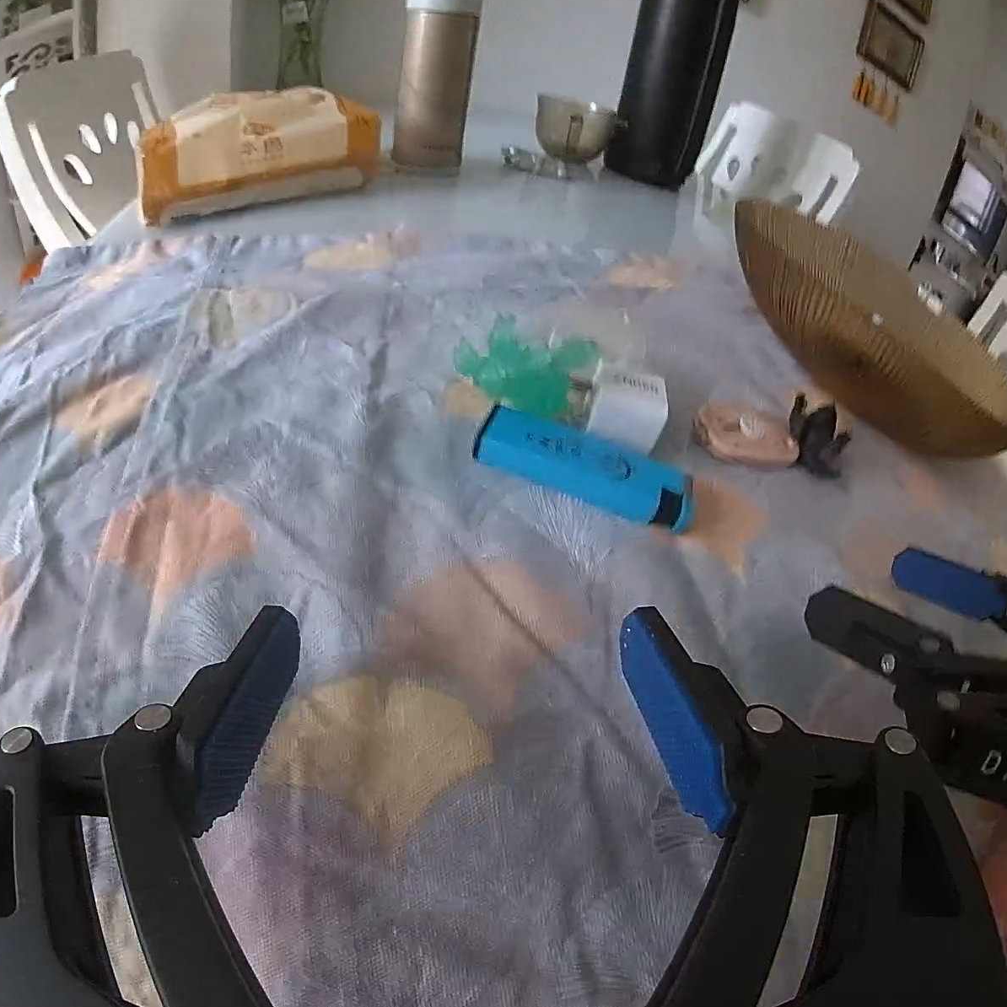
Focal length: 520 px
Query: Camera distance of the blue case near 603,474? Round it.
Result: Depth: 17 centimeters.
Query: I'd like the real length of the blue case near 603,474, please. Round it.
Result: I make the blue case near 603,474 about 8 centimeters.
